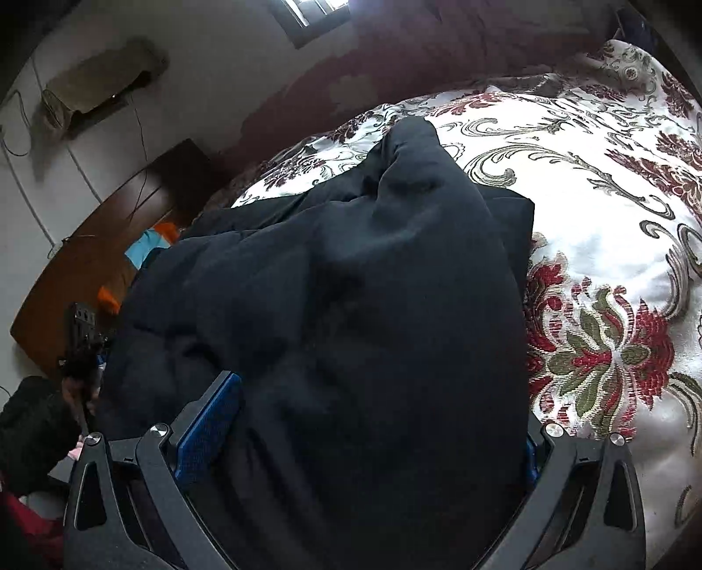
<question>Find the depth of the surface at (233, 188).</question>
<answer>Roughly 121.7 centimeters.</answer>
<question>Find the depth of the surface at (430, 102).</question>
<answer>Roughly 62.0 centimeters.</answer>
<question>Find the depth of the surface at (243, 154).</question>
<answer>Roughly 136.1 centimeters.</answer>
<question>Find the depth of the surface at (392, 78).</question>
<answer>Roughly 81.6 centimeters.</answer>
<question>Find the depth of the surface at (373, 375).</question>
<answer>Roughly 8.9 centimeters.</answer>
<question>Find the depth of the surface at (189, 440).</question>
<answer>Roughly 6.7 centimeters.</answer>
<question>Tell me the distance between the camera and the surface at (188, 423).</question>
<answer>7.2 centimeters from the camera.</answer>
